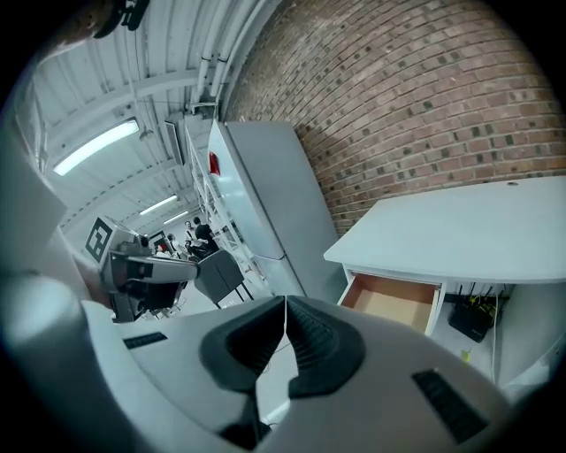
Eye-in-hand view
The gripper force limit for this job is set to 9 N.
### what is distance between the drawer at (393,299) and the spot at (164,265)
about 64.0 cm

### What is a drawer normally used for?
A drawer is normally used for storing small items.

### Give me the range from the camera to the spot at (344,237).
about 50.0 cm

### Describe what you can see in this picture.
Past my dark gripper fingers I see a white desk with an open, empty-looking drawer, a tall pale appliance against a brick wall, and a workshop-like room with bright ceiling lights.

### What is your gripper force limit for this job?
9 N

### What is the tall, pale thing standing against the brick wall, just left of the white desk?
It looks like a refrigerator.

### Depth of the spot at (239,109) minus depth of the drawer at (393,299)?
about 91.6 cm

